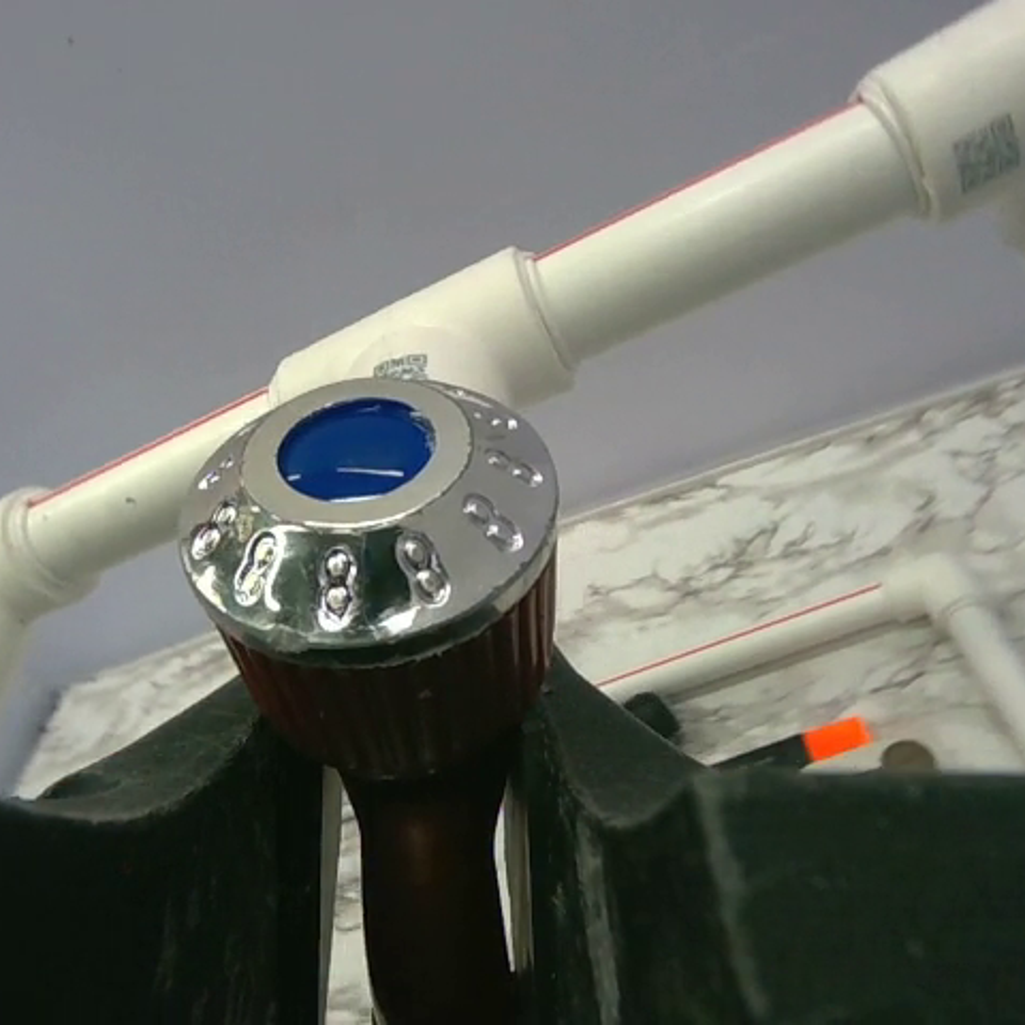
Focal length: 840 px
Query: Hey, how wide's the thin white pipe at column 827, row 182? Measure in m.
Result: roughly 0.023 m
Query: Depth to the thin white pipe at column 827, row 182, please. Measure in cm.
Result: roughly 15.0 cm
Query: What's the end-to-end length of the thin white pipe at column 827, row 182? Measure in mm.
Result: roughly 68 mm
